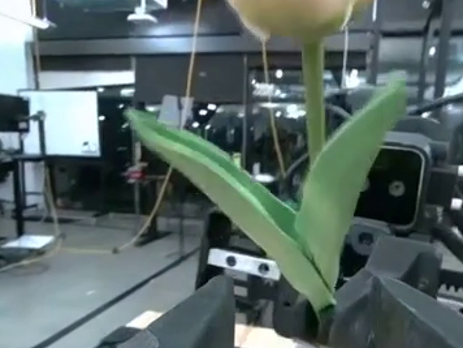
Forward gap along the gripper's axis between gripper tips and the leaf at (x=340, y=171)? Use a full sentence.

The forward distance from the fingertips along the approach axis to the leaf at (x=340, y=171) is 0.6 in.

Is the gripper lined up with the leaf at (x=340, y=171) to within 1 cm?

No

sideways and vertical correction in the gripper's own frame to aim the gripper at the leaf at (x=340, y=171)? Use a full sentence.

The alignment correction needed for the leaf at (x=340, y=171) in the tool frame is 0.4 in right and 1.2 in up.

